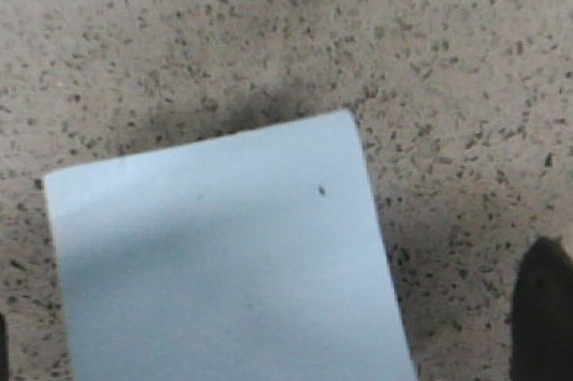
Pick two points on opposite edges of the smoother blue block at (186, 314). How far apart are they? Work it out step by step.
True size ~ 5.7 cm
Endpoints: (71, 340), (387, 271)
Apparent size = sqrt((387 - 71)**2 + (340 - 271)**2) = 323 px
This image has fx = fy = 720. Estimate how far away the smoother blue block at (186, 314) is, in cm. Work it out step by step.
Distance = focal length * true size / apparent size = 720 * 5.7 / 323 = 12.7 cm
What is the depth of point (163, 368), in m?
0.125
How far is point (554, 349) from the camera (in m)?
0.090
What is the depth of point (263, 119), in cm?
19.4
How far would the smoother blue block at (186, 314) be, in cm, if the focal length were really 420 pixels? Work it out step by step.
Distance = focal length * true size / apparent size = 420 * 5.7 / 323 = 7.4 cm
